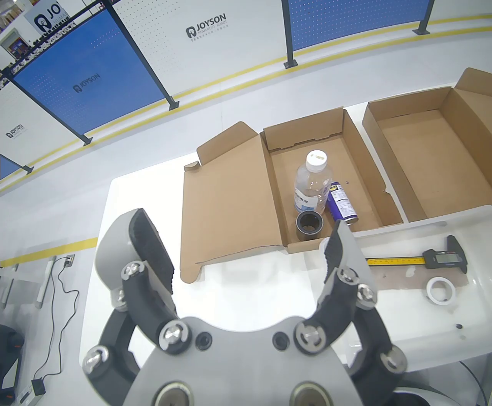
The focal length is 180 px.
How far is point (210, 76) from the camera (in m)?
2.122
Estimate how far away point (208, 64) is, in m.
2.002
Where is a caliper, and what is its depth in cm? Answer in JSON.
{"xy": [419, 260], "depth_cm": 32.6}
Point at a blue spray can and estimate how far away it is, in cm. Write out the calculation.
Pixel: (342, 205)
Edges: (329, 210), (348, 199)
Size in pixels = √((348 − 329)² + (210 − 199)²) = 22 px
Actual size ≈ 4.4 cm
Depth = focal length × actual size / size in pixels = 180 × 4.4 / 22 = 36.0 cm
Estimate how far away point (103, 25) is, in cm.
155.1
